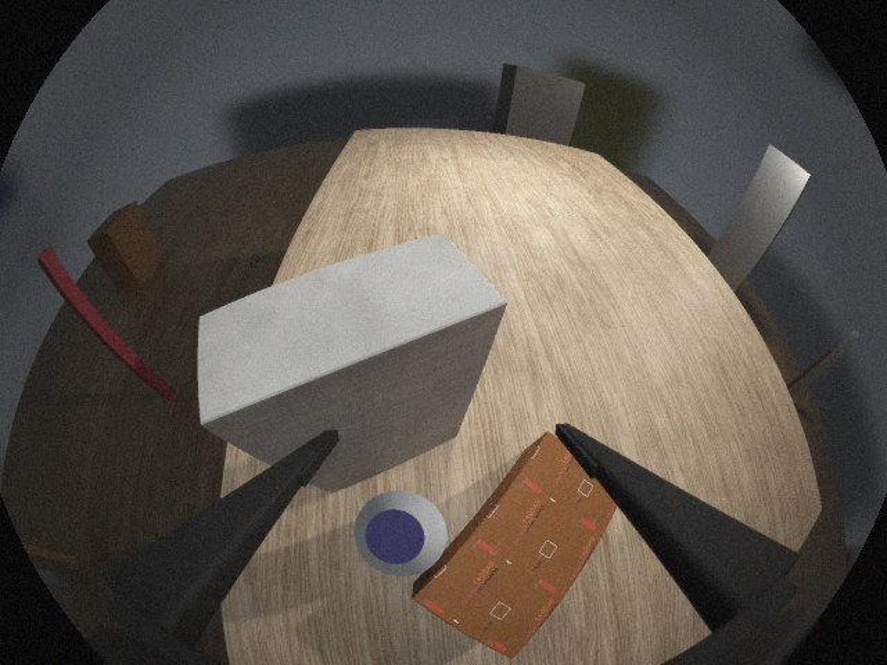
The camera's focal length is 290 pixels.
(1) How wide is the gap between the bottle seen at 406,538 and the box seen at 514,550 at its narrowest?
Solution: 1 centimeter
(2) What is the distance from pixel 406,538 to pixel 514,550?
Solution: 11 centimeters
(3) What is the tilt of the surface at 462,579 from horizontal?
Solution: 0 degrees
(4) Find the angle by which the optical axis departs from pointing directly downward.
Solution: 37 degrees
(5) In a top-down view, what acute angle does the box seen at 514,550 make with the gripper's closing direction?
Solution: 49 degrees
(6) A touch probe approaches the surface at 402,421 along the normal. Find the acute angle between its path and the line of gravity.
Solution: 90 degrees
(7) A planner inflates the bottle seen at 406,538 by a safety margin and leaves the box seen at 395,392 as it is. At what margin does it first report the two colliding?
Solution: 3 centimeters
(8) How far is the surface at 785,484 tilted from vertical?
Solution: 90 degrees
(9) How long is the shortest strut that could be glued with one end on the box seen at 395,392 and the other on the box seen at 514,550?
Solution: 7 centimeters
